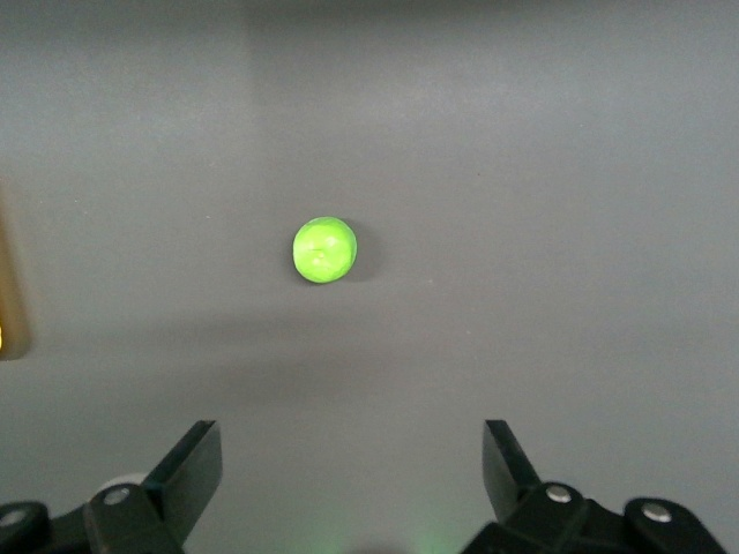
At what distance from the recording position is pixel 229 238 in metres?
0.564

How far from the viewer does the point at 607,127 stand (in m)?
0.539

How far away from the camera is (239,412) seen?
61.7 centimetres

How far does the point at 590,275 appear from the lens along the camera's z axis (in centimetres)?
57.9

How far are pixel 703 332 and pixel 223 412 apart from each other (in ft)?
2.177

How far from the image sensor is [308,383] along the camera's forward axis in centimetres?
60.8

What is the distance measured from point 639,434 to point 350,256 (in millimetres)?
487

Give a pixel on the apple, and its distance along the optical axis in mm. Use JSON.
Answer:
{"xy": [325, 249], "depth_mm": 500}

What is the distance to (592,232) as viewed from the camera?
1.859ft

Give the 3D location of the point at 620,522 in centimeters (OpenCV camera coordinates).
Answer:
(5.7, 5.6, 10.1)

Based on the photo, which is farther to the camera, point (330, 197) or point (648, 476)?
point (648, 476)

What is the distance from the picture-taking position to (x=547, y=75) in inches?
20.70

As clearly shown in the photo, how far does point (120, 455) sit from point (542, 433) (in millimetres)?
599

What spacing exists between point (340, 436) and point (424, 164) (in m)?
0.386

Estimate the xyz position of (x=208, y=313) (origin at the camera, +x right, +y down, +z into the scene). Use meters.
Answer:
(-0.215, 0.045, 0.585)

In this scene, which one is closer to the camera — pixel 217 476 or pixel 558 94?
pixel 217 476

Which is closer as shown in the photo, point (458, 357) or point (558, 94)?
point (558, 94)

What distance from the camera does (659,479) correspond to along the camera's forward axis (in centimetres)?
64.6
